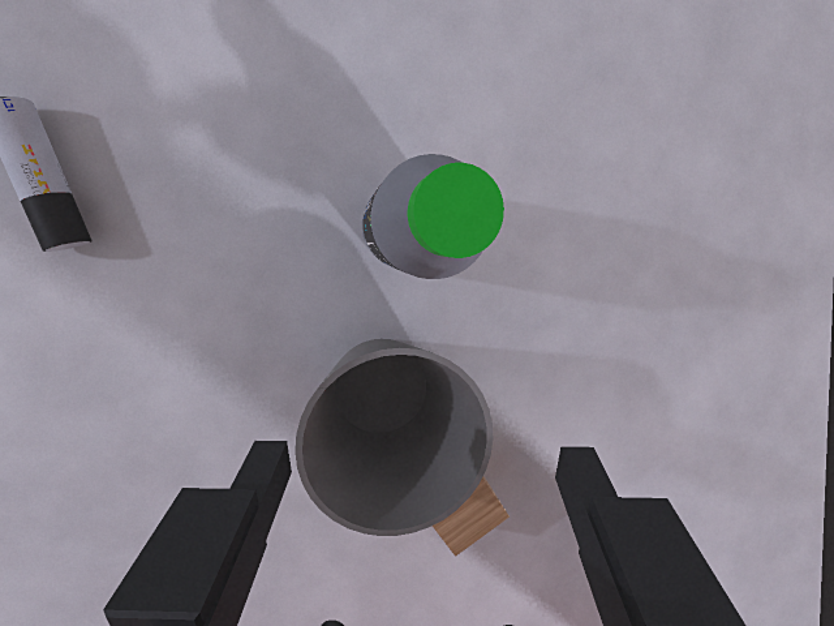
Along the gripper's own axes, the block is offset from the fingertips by 2.9 cm right, 11.1 cm down and 6.8 cm forward.
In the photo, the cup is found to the left of the gripper.
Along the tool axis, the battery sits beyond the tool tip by 9.7 cm.
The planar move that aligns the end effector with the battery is 18.5 cm left and 8.0 cm up.
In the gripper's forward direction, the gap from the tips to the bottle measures 2.4 cm.
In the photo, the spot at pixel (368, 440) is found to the left of the gripper.
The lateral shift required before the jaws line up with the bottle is 0.4 cm right.
